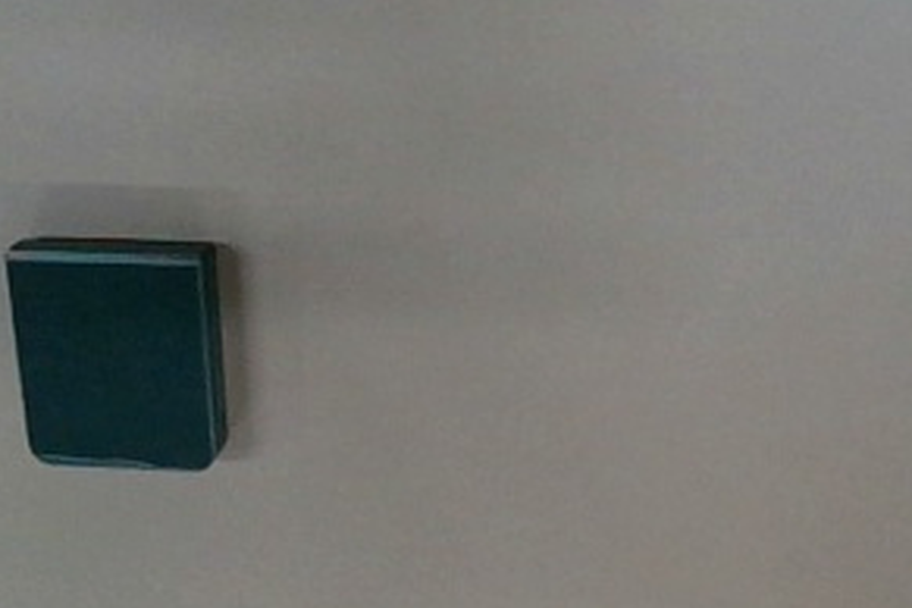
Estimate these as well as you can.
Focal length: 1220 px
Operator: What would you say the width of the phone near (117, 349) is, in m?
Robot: 0.07
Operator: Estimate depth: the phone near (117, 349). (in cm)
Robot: 43
